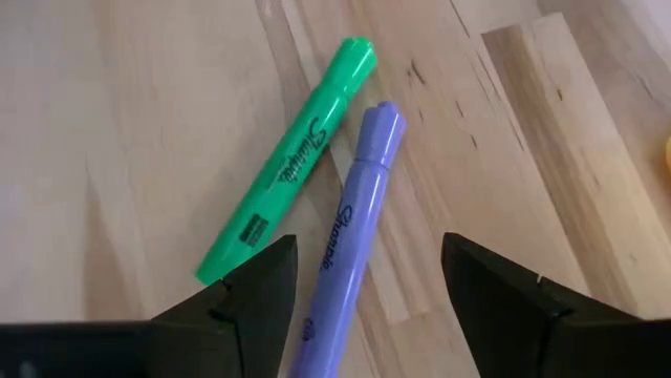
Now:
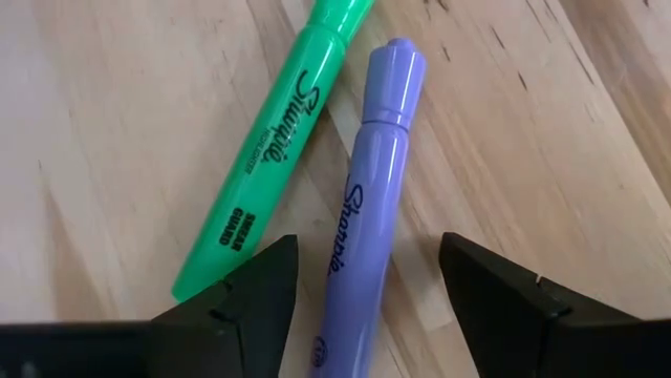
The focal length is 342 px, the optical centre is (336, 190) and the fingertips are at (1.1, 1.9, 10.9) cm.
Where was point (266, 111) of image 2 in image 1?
[284, 144]
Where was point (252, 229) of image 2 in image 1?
[265, 231]
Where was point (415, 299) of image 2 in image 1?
[382, 298]
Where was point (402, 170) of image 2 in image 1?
[381, 198]
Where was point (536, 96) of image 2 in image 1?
[483, 154]
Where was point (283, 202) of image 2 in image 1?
[289, 213]
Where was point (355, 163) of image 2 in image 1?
[347, 189]
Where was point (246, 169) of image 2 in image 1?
[266, 186]
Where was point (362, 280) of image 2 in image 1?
[345, 277]
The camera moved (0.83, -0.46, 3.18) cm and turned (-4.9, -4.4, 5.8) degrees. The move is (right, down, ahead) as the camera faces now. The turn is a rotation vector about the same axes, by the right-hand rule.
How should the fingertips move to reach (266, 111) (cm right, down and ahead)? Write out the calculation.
Same point in image 1: (284, 144)
Lens distortion: small
With the camera's turn undone = (284, 144) rotated by (4.9, 4.4, -5.8) degrees = (304, 119)
Shift in x = 304 - 266 = 38 px
Pixels from centre = 304 - 336 = -32 px
Depth = (focal length * move right - pixels from centre * move ahead) / shift = (342 * 0.83 - (-32) * 3.18) / 38 = (283.86 - (-101.76)) / 38 = 385.62 / 38 = 10.1 cm
Right of the camera = (x - centre x) * depth / focal length = (266 - 336) * 10.1 / 342 = -2.1 cm
Down from the camera = (y - centre y) * depth / focal length = (111 - 190) * 10.1 / 342 = -2.3 cm
Offset = (right, down, depth) - fingertips = (-2.1, -2.3, 10.1) - (1.1, 1.9, 10.9) = (-3.2, -4.2, -0.8) cm
Between the fingers? no
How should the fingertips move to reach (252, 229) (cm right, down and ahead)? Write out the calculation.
Same point in image 1: (265, 231)
Lens distortion: small
With the camera's turn undone = (265, 231) rotated by (4.9, 4.4, -5.8) degrees = (295, 207)
Shift in x = 295 - 252 = 43 px
Pixels from centre = 295 - 336 = -41 px
Depth = (focal length * move right - pixels from centre * move ahead) / shift = (342 * 0.83 - (-41) * 3.18) / 43 = (283.86 - (-130.38)) / 43 = 414.24 / 43 = 9.6 cm
Right of the camera = (x - centre x) * depth / focal length = (252 - 336) * 9.6 / 342 = -2.4 cm
Down from the camera = (y - centre y) * depth / focal length = (229 - 190) * 9.6 / 342 = 1.1 cm
Offset = (right, down, depth) - fingertips = (-2.4, 1.1, 9.6) - (1.1, 1.9, 10.9) = (-3.5, -0.8, -1.3) cm
Between the fingers? maybe
